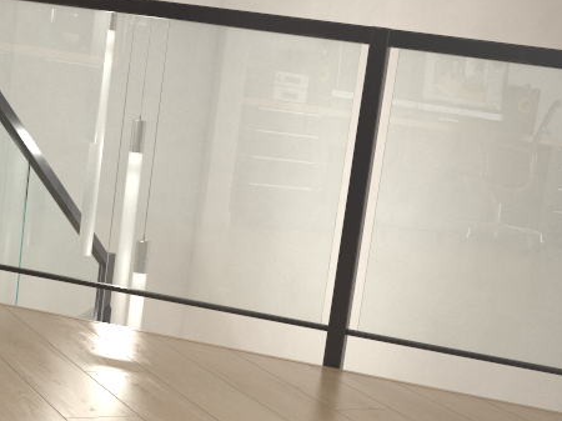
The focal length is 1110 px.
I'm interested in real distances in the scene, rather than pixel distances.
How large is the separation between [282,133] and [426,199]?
18.5 inches

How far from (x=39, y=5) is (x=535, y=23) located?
1.97 metres

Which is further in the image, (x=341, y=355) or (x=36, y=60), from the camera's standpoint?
(x=36, y=60)

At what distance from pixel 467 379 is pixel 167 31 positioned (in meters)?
2.05

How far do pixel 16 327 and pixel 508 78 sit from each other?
1589 mm

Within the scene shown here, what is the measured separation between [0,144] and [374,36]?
4.07ft

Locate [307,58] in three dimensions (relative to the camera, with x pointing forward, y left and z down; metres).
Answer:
(3.27, -0.08, -0.44)

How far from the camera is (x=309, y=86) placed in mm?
3276

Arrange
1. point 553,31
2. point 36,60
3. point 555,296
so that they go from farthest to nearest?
point 553,31
point 36,60
point 555,296

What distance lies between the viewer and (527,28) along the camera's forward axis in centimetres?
442

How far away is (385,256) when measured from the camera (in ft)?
10.6

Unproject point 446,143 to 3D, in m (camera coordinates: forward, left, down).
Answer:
(3.18, -0.47, -0.19)

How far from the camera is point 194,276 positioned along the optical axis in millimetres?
3405

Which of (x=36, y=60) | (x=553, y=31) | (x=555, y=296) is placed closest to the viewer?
(x=555, y=296)

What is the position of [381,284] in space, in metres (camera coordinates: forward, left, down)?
(3.25, -0.30, 0.22)

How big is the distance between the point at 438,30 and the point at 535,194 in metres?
1.94

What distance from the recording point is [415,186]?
10.5ft

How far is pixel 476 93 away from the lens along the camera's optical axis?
3.15 meters

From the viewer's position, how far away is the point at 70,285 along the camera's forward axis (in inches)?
200

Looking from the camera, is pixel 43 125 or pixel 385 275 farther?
pixel 43 125

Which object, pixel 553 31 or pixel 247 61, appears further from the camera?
pixel 553 31

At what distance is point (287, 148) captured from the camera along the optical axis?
3.30m

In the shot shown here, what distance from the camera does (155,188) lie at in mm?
3421
